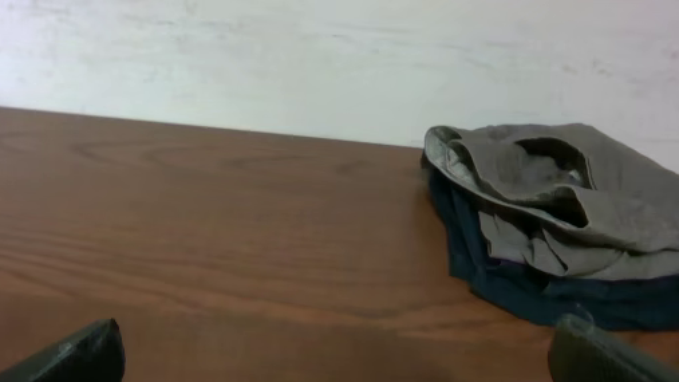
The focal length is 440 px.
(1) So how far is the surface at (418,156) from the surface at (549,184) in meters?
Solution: 0.203 meters
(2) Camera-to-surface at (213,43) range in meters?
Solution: 0.565 meters
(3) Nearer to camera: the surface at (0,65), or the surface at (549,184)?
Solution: the surface at (549,184)
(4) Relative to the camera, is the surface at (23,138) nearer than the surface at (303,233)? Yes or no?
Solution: no
